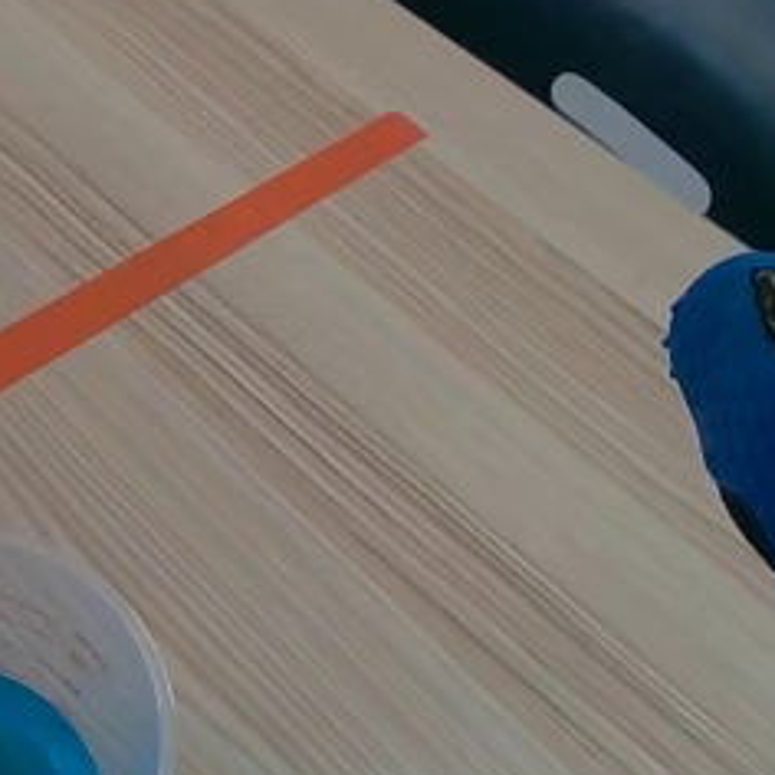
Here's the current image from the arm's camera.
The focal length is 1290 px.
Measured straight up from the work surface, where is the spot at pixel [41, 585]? 7.9 cm
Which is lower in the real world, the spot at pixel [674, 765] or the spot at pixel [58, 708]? the spot at pixel [674, 765]
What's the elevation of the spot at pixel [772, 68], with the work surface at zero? 1.6 cm
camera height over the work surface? 33.2 cm
